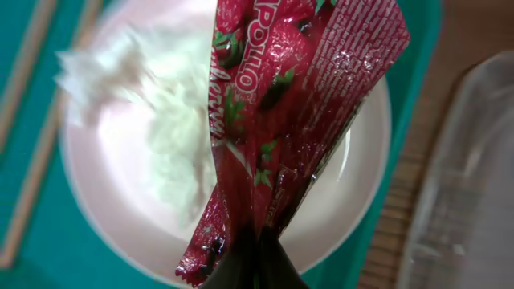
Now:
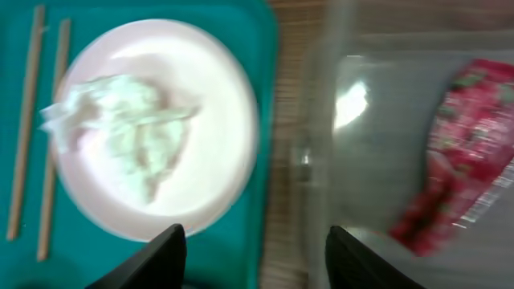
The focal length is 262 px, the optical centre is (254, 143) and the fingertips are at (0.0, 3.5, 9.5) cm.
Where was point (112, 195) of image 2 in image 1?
[131, 203]
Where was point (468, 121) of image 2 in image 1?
out of view
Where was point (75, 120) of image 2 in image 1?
[106, 83]
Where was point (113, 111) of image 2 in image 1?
[172, 84]
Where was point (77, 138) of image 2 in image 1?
[97, 109]
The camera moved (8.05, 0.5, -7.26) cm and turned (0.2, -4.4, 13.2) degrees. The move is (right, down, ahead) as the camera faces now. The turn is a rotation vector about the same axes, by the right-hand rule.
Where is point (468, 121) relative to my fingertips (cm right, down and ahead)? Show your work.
Match in image 1: out of view, so can't triangulate
Depth by eye ≈ 16.4 cm
Right of the camera ≈ 13.6 cm
Down from the camera ≈ -1.4 cm
Offset = (right, down, depth) - fingertips = (13.6, -1.4, 16.4) - (0.0, 3.5, 9.5) = (13.6, -4.9, 6.9) cm
Between the fingers? no
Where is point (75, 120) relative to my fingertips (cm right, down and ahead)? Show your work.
Match in image 1: (106, 83)
Lens distortion: small
Corrected for the turn = (106, 83) rotated by (-0.2, 4.4, -13.2) degrees = (122, 118)
Disparity in x = 122 - 75 = 47 px
Pixels from centre = 122 - 254 = -132 px
Depth = (focal length × move right - pixels from centre × move ahead) / disparity = (262 × 8.05 - (-132) × (-7.26)) / 47 = (2109.1 - 958.32) / 47 = 1150.78 / 47 = 24.5 cm
Right of the camera ≈ -17.0 cm
Down from the camera ≈ -2.1 cm
Offset = (right, down, depth) - fingertips = (-17.0, -2.1, 24.5) - (0.0, 3.5, 9.5) = (-17.0, -5.6, 15.0) cm
Between the fingers? no
